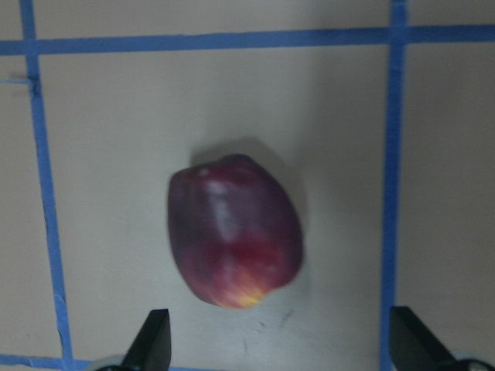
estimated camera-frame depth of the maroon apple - 8.0 in.
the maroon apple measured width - 3.2 in.
